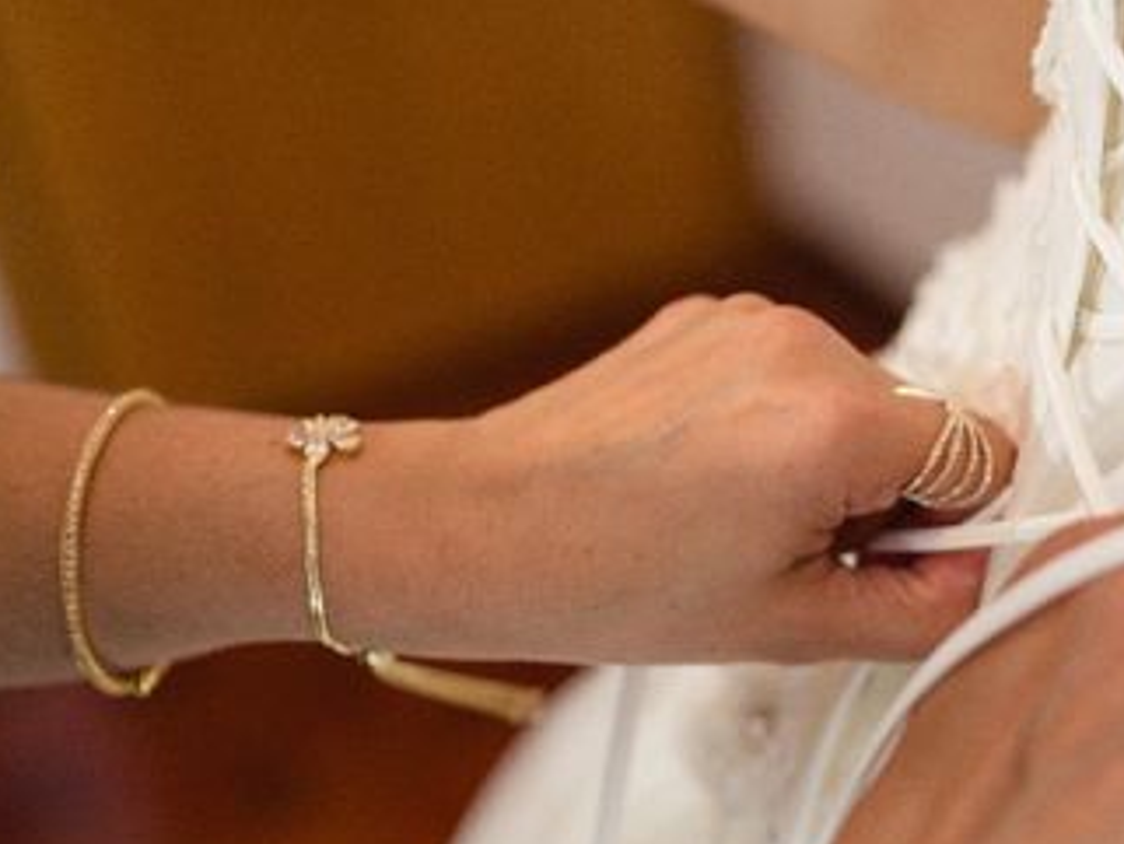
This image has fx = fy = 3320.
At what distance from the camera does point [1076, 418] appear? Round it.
Approx. 54 centimetres
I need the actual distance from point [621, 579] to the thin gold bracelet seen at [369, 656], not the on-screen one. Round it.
Approx. 7 centimetres
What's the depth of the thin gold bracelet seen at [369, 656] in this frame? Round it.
Approx. 60 centimetres
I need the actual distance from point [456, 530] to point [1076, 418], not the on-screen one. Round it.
Approx. 11 centimetres
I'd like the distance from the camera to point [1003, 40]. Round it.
Approx. 66 centimetres
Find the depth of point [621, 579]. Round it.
Approx. 55 centimetres
